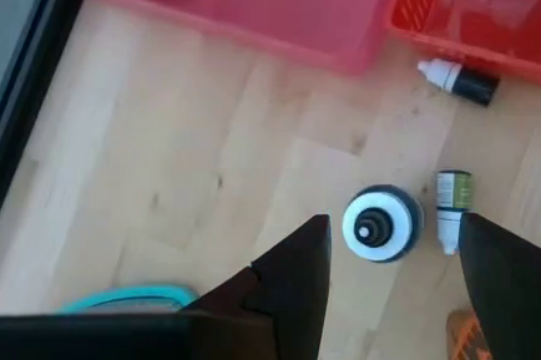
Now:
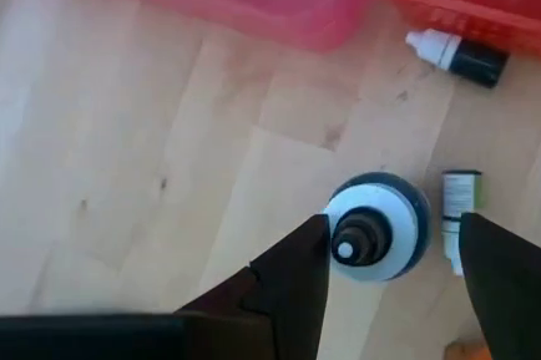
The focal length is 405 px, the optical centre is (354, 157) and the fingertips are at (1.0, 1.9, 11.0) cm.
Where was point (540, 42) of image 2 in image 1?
[521, 73]
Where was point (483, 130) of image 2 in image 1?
[479, 139]
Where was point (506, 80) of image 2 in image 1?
[499, 99]
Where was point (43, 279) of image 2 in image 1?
[122, 258]
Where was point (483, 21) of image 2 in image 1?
[476, 57]
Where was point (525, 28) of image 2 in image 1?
[506, 64]
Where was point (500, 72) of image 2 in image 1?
[493, 94]
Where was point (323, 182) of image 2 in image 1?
[350, 180]
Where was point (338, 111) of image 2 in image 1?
[363, 124]
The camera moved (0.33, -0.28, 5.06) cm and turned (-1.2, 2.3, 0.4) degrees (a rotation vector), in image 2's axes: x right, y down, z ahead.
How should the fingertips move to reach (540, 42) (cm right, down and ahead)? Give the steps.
Match in image 1: (521, 73)
Lens distortion: small
Corrected for the turn = (521, 73) rotated by (1.2, -2.3, -0.4) degrees = (502, 64)
Disparity in x = 502 - 540 = -38 px
Pixels from centre = 502 - 354 = 148 px
Depth = (focal length * move right - pixels from centre * move ahead) / disparity = (405 * 0.33 - 148 * 5.06) / (-38) = (133.65 - 748.88) / (-38) = -615.23 / (-38) = 16.2 cm
Right of the camera = (x - centre x) * depth / focal length = (540 - 354) * 16.2 / 405 = 7.4 cm
Down from the camera = (y - centre y) * depth / focal length = (42 - 157) * 16.2 / 405 = -4.6 cm
From the fingertips = (right, down, depth) - fingertips = (7.4, -4.6, 16.2) - (1.0, 1.9, 11.0) = (6.4, -6.5, 5.2) cm
If I closed now, would that point be between the fingertips? no
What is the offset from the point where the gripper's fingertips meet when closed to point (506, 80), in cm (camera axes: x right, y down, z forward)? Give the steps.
Match in image 1: (499, 99)
Lens distortion: small
Corrected for the turn = (499, 99) rotated by (1.2, -2.3, -0.4) degrees = (481, 90)
Disparity in x = 481 - 506 = -25 px
Pixels from centre = 481 - 354 = 127 px
Depth = (focal length * move right - pixels from centre * move ahead) / disparity = (405 * 0.33 - 127 * 5.06) / (-25) = (133.65 - 642.62) / (-25) = -508.97 / (-25) = 20.4 cm
Right of the camera = (x - centre x) * depth / focal length = (506 - 354) * 20.4 / 405 = 7.7 cm
Down from the camera = (y - centre y) * depth / focal length = (80 - 157) * 20.4 / 405 = -3.9 cm
From the fingertips = (right, down, depth) - fingertips = (7.7, -3.9, 20.4) - (1.0, 1.9, 11.0) = (6.7, -5.8, 9.4) cm
If I closed now, would that point be between the fingertips? no
